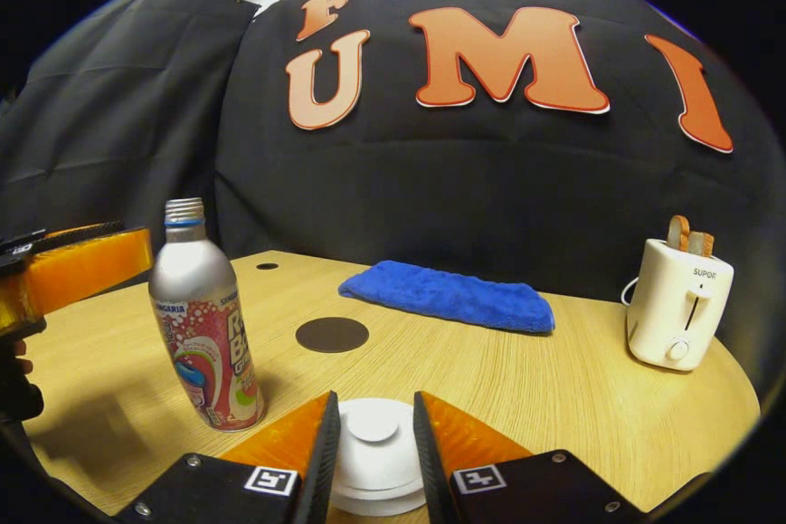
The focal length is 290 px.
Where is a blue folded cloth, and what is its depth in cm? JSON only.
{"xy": [451, 297], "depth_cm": 43.4}
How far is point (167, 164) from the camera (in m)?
0.692
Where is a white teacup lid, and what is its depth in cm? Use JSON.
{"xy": [378, 471], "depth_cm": 10.2}
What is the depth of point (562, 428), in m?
0.171
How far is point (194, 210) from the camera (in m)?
0.148
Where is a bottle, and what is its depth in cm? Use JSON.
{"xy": [202, 327], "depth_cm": 15.3}
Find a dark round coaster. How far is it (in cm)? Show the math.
Location: (332, 334)
Edges: (295, 334), (368, 334)
Size in the image = 368 - 295 = 73 px
Actual size ~ 9.2 cm
Depth = focal length * actual size / size in the image = 290 * 9.2 / 73 = 36.5 cm
